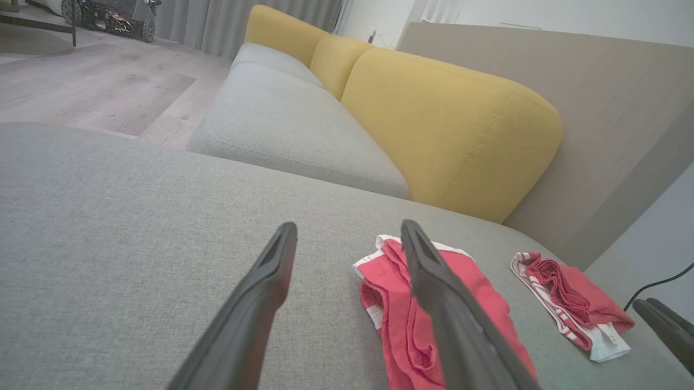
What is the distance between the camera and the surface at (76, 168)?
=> Approx. 0.268 meters
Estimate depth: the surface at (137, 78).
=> Approx. 1.564 meters
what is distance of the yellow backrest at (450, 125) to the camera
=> Approx. 0.714 meters
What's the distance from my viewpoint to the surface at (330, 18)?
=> Approx. 3.191 meters
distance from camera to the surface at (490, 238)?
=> Approx. 0.522 meters
